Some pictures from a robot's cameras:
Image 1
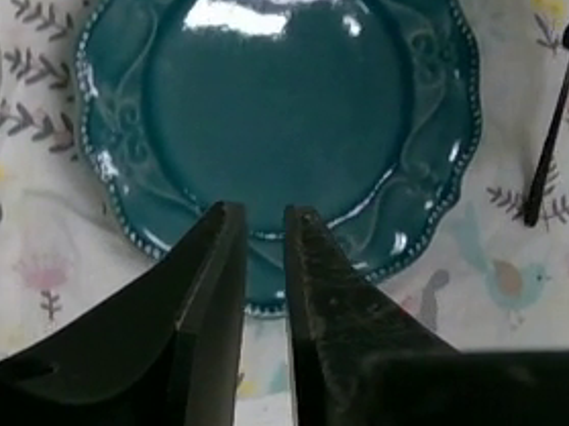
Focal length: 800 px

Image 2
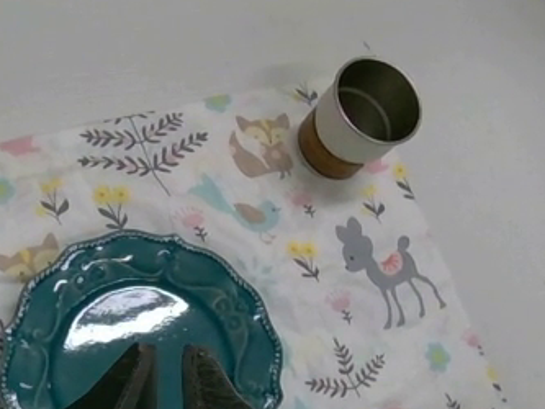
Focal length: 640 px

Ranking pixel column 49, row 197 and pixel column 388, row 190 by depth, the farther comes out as pixel column 388, row 190.
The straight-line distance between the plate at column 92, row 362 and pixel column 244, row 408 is 14.4 inches.
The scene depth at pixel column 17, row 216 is 18.0 inches.
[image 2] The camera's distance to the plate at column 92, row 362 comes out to 17.1 inches.
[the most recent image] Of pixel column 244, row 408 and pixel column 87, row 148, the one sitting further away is pixel column 87, row 148.
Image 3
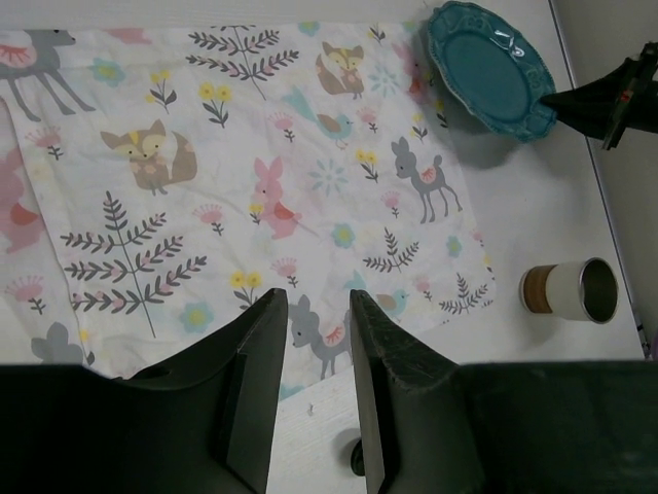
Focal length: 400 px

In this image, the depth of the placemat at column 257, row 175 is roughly 14.6 inches.
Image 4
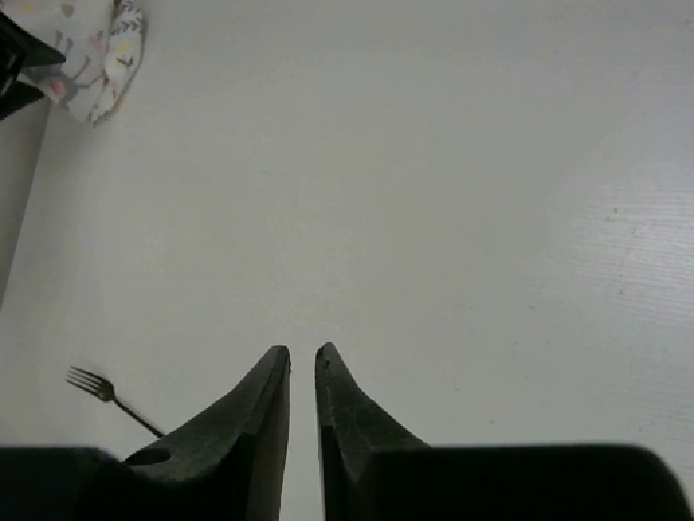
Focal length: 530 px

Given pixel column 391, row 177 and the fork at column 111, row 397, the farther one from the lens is the fork at column 111, row 397.
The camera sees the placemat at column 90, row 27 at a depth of 26.6 inches.
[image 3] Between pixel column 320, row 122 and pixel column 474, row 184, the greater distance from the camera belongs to pixel column 474, row 184.
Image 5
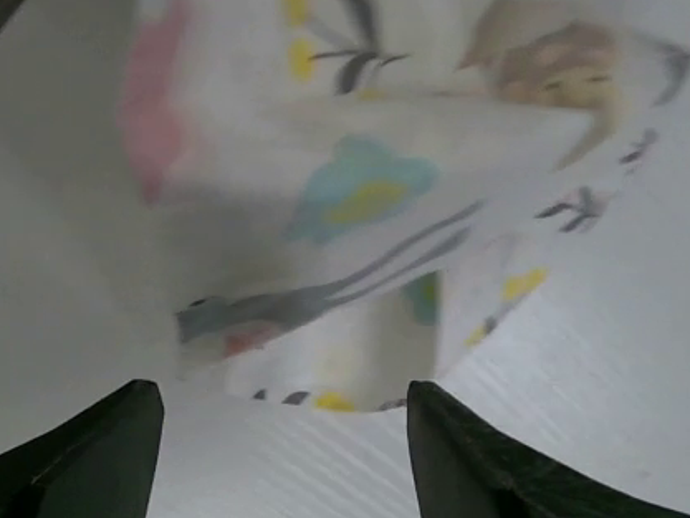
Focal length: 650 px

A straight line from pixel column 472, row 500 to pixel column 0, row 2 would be 7.4 inches long.
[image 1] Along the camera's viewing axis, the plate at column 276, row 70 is 14.9 inches out.
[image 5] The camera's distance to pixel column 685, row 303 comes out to 9.4 inches.
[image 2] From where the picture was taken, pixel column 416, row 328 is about 21.9 inches away.
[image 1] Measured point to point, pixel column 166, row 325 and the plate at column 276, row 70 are 11.8 inches apart.
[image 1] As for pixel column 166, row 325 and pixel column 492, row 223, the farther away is pixel column 492, row 223.
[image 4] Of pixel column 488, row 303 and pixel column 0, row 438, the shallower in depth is pixel column 488, row 303.
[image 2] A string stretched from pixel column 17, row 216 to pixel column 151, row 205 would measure 4.0 inches.
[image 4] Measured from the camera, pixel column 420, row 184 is 17.9 inches away.
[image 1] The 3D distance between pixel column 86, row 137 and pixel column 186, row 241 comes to 8.9 inches.
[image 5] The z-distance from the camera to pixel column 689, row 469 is 9.7 inches.
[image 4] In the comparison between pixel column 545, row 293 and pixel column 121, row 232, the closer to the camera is pixel column 545, row 293.
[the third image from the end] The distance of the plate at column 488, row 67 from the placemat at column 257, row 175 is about 13.9 inches.
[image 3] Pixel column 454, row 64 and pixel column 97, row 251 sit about 17.5 inches from each other.
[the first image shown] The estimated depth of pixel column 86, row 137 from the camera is 13.1 inches.
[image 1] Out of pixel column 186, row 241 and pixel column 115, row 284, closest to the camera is pixel column 186, row 241.
